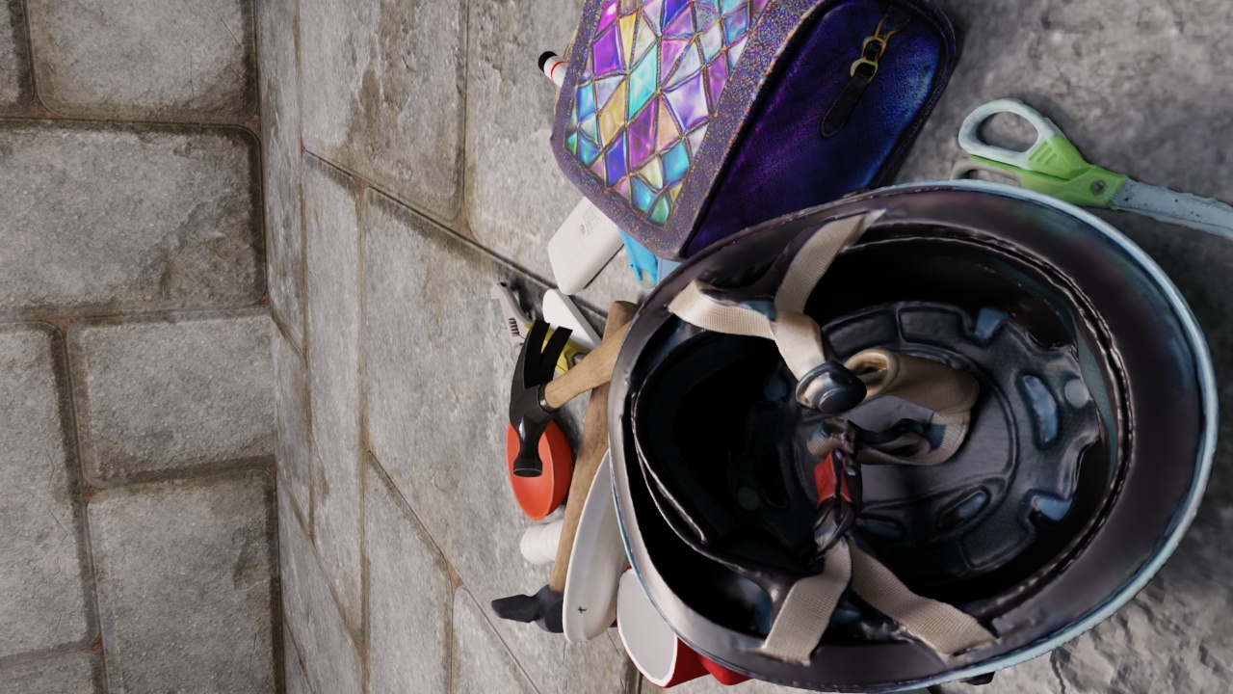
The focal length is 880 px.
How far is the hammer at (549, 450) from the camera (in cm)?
81.0
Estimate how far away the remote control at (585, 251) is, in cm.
83.1
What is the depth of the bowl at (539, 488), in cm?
95.7
